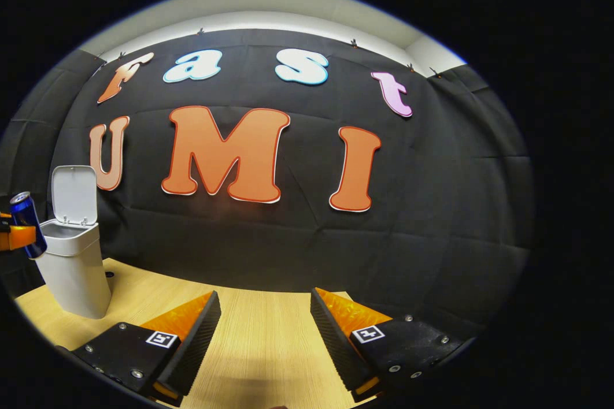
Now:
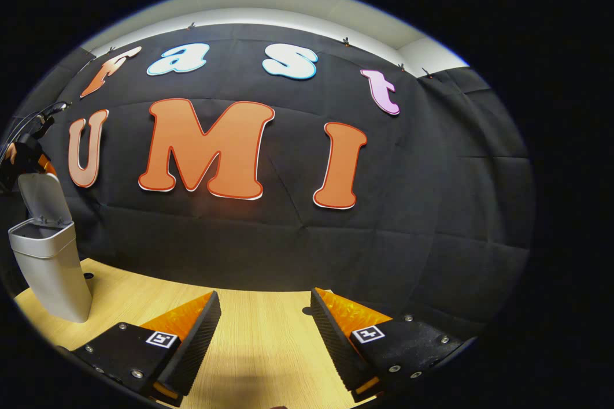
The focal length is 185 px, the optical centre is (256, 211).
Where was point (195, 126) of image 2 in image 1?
[214, 132]
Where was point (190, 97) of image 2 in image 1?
[208, 105]
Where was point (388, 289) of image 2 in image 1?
[402, 292]
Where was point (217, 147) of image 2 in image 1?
[236, 153]
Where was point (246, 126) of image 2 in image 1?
[263, 132]
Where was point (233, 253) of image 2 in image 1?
[251, 255]
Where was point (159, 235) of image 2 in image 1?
[180, 237]
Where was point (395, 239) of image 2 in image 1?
[409, 242]
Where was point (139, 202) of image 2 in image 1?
[161, 205]
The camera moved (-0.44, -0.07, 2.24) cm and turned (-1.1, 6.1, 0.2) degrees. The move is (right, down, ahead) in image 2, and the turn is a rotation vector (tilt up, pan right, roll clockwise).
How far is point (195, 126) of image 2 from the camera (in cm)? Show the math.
Match in image 1: (214, 132)
Lens distortion: too large to triangulate
Depth by eye: about 43.2 cm
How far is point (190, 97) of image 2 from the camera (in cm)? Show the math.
Match in image 1: (208, 105)
Lens distortion: too large to triangulate
Depth by eye: about 41.7 cm
